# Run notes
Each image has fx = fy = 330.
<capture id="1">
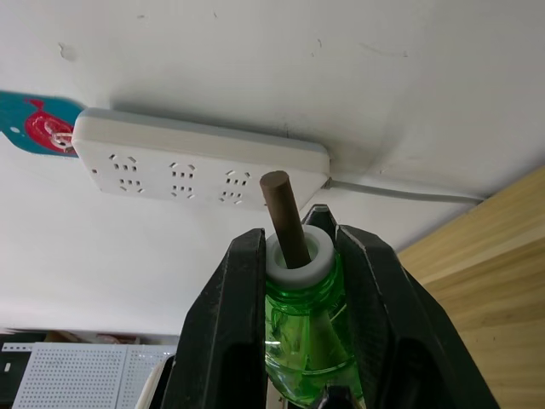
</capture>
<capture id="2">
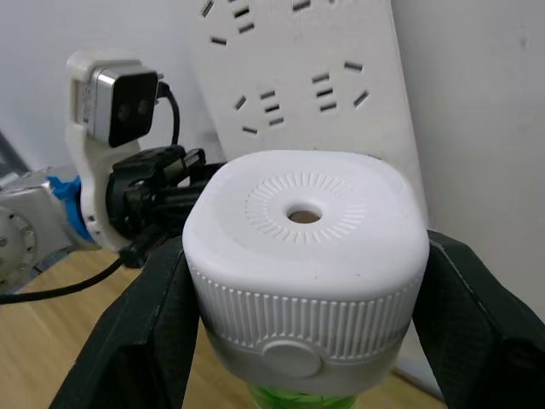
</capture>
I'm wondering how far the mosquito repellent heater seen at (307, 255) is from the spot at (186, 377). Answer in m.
0.039 metres
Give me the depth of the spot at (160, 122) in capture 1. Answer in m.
0.228 metres
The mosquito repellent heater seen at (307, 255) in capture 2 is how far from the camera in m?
0.069 metres
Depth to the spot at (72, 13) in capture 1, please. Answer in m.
0.186 metres
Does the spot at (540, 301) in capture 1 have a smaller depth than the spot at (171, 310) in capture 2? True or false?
false
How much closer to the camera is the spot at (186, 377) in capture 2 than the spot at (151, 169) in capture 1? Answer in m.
0.179 metres
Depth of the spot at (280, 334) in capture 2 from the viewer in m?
0.069 metres
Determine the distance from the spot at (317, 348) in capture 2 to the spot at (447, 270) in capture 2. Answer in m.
0.034 metres
